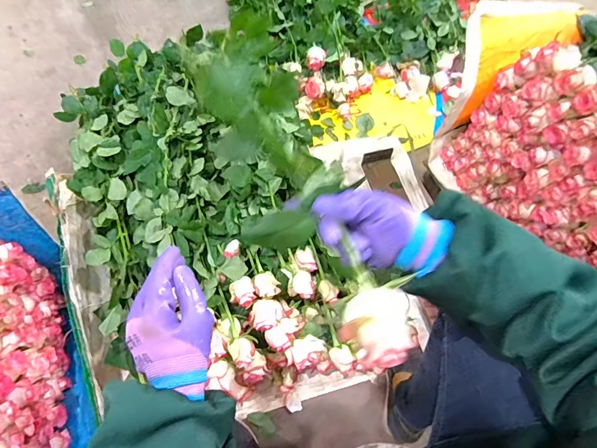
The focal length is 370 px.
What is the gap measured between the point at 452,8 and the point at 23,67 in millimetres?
1492

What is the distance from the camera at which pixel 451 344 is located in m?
0.458

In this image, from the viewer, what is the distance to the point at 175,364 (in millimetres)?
330

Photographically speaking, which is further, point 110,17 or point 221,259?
point 110,17

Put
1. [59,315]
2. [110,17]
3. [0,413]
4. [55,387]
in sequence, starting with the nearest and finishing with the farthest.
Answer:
[0,413] < [55,387] < [59,315] < [110,17]

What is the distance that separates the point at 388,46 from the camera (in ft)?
4.327

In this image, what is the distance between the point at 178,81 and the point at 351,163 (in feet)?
1.683

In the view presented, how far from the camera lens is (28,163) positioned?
1058 millimetres

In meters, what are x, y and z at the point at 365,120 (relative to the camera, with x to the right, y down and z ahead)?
(0.204, -0.316, 1.169)

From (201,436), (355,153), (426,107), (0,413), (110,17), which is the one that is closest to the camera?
(201,436)

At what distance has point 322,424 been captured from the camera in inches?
30.65

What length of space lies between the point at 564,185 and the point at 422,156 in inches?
17.02

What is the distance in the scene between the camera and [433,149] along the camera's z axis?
96.3cm

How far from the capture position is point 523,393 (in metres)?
0.400

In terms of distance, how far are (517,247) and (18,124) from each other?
1.358m

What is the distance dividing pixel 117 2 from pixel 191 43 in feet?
2.383

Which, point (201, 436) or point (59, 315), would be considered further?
point (59, 315)

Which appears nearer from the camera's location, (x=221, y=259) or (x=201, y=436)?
(x=201, y=436)

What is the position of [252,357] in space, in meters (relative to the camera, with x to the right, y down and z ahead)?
(-0.087, 0.253, 0.692)

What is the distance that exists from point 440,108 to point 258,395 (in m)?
1.012

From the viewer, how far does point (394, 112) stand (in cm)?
121.5

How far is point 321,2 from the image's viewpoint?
1.217 metres

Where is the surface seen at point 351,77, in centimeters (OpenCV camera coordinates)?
(16.3, -45.3, 118.3)
